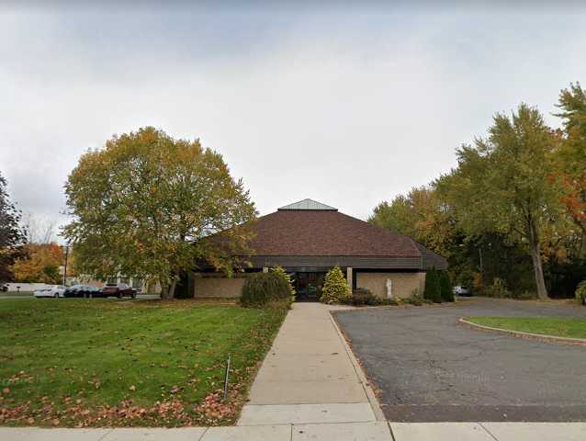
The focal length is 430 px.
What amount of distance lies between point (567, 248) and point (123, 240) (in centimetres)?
4327

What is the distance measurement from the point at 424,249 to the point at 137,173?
24.4 metres

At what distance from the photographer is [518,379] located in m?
8.03

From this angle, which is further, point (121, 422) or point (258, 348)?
point (258, 348)

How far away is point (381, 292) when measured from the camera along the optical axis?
34.4 meters

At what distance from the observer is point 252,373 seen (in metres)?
8.65

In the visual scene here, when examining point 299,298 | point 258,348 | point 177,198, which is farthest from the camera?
point 299,298

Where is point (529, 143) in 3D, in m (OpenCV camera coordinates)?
(20.41, -6.62, 36.91)

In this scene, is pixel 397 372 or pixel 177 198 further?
pixel 177 198

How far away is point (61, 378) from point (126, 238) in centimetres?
1989

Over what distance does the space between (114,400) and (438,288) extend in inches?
1150

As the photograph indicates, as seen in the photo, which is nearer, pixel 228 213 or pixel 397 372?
pixel 397 372

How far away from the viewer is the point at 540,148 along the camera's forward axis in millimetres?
36844

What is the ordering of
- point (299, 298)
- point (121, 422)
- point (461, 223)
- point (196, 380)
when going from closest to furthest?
1. point (121, 422)
2. point (196, 380)
3. point (299, 298)
4. point (461, 223)

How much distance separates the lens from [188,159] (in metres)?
29.7

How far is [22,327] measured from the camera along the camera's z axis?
1569 cm

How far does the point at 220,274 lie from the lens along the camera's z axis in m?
34.8

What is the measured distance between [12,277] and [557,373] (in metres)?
19.7

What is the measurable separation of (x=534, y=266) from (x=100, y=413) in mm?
45107

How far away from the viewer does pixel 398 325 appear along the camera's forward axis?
17375 millimetres

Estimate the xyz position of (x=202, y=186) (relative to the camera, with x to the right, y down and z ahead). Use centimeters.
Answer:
(-626, -238, 2958)

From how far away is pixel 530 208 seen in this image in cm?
3750

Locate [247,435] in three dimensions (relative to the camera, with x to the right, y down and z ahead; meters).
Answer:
(-0.57, 2.71, 5.38)
